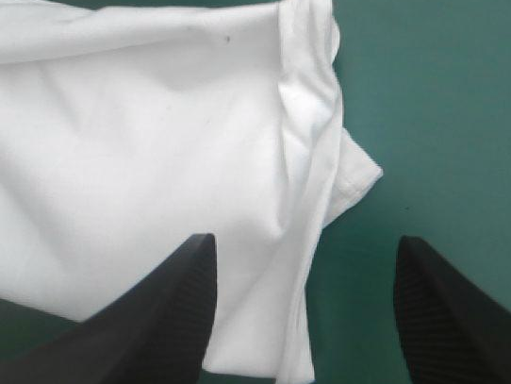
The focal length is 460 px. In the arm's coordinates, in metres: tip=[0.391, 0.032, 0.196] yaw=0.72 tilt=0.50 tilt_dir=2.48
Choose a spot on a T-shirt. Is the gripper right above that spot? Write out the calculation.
T-shirt: at (157, 125)
Spot straight below the gripper: (325, 239)
Gap right in the picture ≈ -0.089 m
Gap up in the picture ≈ 0.057 m
Picture right, in the arm's axes = (cos(yaw), sin(yaw)) = (cos(0.72), sin(0.72)) = (0.752, 0.659)
Picture up, in the arm's axes = (-sin(yaw), cos(yaw)) = (-0.659, 0.752)
Move = gap right × picture right + gap up × picture up = -0.089 × (0.752, 0.659) + 0.057 × (-0.659, 0.752) = (-0.104, -0.016) m
New position = tip + move = (0.391, 0.032) + (-0.104, -0.016) = (0.287, 0.016) m
Length of the move = √((-0.104)² + (-0.016)²) = 0.105 m
Lined up (within 0.02 m)? 0.105 ≥ 0.02, so no
